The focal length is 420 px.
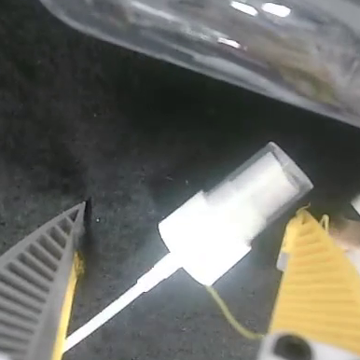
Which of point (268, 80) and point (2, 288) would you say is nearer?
point (2, 288)

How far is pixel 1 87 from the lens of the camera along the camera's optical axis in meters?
0.12

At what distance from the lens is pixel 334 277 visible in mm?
106

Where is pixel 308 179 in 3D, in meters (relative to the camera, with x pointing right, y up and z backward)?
(0.042, 0.000, -0.146)

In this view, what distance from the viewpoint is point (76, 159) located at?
0.430 ft

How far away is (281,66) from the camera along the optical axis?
0.12 metres

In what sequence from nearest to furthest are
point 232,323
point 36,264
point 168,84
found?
1. point 36,264
2. point 168,84
3. point 232,323

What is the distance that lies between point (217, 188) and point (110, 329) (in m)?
0.07

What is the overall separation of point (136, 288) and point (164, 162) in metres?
0.05

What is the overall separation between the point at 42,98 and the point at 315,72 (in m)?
0.08

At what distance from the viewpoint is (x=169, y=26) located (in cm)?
11.6

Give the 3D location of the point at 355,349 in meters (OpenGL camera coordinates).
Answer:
(0.032, -0.031, -0.084)

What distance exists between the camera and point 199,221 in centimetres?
12.9

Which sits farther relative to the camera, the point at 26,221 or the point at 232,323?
the point at 232,323

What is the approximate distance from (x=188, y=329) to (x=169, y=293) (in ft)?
0.06

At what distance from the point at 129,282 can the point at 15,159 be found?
0.06m

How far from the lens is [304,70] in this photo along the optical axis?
126 millimetres

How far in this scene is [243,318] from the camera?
6.70 inches

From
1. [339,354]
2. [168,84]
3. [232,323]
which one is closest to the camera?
[339,354]

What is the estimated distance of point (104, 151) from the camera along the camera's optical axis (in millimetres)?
131

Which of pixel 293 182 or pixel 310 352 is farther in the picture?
pixel 293 182

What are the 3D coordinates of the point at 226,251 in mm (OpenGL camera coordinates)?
(14, -21, -130)
